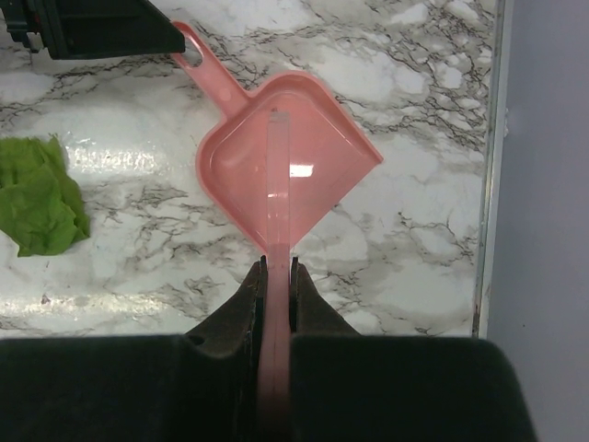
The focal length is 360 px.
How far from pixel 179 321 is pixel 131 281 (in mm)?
57

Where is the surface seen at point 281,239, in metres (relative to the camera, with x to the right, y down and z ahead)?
(-0.006, 0.007, 0.144)

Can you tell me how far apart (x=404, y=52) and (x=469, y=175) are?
0.140 meters

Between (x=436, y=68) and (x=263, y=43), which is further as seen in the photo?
(x=436, y=68)

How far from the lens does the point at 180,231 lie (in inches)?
12.98

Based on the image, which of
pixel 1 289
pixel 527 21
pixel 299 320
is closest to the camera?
pixel 299 320

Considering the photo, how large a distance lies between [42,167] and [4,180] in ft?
0.192

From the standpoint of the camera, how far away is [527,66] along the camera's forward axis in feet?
1.252

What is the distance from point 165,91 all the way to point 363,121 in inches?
7.31

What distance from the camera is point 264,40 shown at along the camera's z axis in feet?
1.085

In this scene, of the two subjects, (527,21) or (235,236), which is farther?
(527,21)

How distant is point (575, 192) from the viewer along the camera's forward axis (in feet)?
1.069

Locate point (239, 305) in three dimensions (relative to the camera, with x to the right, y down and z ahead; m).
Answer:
(-0.015, 0.022, 0.095)

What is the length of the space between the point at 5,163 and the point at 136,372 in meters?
0.360

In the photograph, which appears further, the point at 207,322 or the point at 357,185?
the point at 357,185

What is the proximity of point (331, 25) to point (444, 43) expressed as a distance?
116mm

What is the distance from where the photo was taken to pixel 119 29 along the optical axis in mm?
237

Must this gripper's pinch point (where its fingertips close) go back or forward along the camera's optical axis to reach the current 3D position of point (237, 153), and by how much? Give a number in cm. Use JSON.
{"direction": "forward", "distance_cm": 18.2}

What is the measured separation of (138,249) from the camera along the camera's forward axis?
32.5 cm

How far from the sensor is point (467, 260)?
37.5 cm

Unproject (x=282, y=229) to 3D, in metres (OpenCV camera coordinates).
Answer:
(-0.006, 0.003, 0.146)

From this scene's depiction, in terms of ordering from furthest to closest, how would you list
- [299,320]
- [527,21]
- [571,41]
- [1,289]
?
[527,21] > [571,41] > [1,289] > [299,320]

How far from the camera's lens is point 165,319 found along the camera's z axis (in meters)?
0.332

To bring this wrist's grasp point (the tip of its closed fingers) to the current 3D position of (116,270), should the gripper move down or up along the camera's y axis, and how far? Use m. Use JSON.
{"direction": "down", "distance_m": 0.023}

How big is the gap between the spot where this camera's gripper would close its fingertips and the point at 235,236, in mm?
196

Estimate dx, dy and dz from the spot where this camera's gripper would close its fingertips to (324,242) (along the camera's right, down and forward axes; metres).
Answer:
(0.033, -0.001, 0.202)

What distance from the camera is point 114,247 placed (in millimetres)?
322
